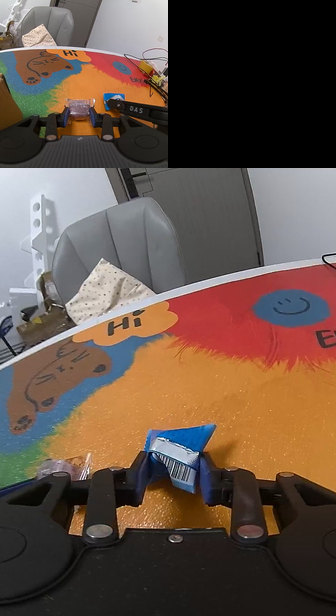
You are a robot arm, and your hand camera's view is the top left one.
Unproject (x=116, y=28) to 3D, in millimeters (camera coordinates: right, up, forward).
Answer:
(458, 766, 1120)

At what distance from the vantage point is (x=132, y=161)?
3.5cm

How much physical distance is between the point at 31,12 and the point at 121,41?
41.95 inches

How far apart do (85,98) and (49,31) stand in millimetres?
820

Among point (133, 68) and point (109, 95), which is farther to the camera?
point (133, 68)

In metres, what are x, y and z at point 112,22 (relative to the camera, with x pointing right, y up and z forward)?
(0.431, 0.911, 1.171)

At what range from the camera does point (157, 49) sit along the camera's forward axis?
2.162 feet

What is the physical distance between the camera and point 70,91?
21.4cm

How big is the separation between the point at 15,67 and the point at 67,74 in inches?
5.96

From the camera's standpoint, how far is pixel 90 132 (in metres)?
0.158

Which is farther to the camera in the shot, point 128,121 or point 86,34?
point 86,34

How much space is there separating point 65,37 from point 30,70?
649 millimetres

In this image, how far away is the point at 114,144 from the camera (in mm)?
52

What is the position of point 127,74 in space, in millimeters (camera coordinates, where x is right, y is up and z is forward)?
(175, 37, 358)

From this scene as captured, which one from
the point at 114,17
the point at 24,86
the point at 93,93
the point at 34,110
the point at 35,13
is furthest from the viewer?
the point at 114,17

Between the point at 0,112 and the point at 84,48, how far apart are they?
41.1 centimetres

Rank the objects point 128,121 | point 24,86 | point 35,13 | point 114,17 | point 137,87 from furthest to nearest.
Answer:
point 114,17, point 35,13, point 137,87, point 24,86, point 128,121

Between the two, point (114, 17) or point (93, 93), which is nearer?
point (93, 93)

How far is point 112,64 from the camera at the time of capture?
0.380 metres

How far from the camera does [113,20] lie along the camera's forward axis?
1.143 meters

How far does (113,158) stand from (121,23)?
54.25 inches

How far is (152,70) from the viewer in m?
0.431

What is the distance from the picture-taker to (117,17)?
1060 millimetres
